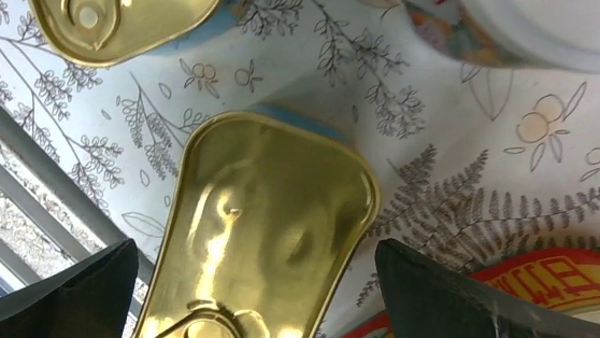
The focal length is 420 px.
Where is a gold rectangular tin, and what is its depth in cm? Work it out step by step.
Pixel: (275, 205)
Edge pixels: (164, 237), (331, 298)
Size in pixels = √((331 − 164)² + (298 − 237)²) = 178 px
Actual size ≈ 5.3 cm
Depth = focal length × actual size / size in pixels = 420 × 5.3 / 178 = 12.5 cm
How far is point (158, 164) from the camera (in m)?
0.171
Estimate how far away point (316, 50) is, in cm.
15.0
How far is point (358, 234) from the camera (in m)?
0.118
